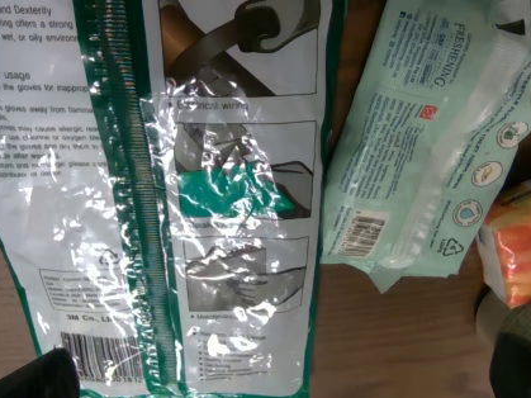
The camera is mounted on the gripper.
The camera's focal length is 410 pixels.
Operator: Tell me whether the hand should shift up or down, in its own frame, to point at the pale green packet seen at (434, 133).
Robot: For pointing at the pale green packet seen at (434, 133), the required vertical shift in the end effector's frame is up.
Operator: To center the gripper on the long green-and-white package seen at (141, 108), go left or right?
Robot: Left.
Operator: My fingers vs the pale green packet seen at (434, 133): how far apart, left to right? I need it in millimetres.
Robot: Just about 59 millimetres to the right.
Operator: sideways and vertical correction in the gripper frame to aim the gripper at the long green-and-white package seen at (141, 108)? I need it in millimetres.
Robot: Shift 44 millimetres to the left and 50 millimetres up.
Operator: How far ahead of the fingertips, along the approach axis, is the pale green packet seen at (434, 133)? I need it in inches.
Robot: 3.2 inches along the approach axis.
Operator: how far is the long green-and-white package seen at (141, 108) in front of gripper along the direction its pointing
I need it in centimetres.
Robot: Estimated 6.8 centimetres.
